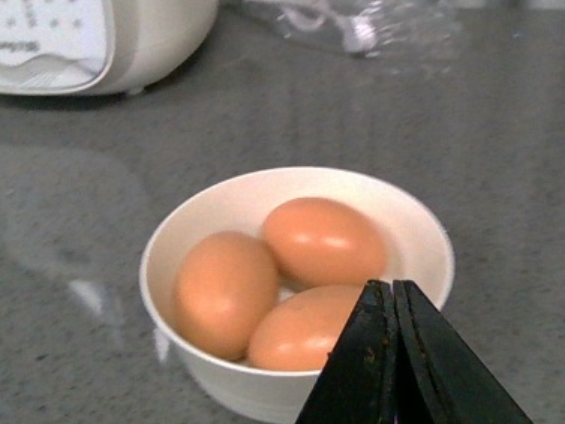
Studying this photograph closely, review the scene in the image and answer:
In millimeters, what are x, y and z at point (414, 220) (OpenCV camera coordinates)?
(55, 4, 246)

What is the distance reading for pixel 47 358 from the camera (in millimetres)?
254

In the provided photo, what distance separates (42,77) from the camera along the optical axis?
1.326 ft

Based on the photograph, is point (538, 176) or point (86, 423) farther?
point (538, 176)

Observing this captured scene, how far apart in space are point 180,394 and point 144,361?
2.3cm

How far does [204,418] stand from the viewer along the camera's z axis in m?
0.23

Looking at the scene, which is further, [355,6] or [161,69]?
[355,6]

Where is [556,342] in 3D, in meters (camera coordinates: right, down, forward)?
(0.114, 0.054, 0.244)

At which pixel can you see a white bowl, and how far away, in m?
(209, 372), 0.201 m

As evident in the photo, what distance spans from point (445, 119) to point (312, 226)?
0.663 feet

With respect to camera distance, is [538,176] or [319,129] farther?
[319,129]

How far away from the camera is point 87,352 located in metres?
0.26

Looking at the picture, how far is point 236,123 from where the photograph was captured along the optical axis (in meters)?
0.41

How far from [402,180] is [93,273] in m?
0.18

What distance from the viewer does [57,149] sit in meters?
0.39

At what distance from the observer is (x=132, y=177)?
36.2 cm

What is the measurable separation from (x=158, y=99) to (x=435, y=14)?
9.44 inches

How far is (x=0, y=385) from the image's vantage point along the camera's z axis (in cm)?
24.5
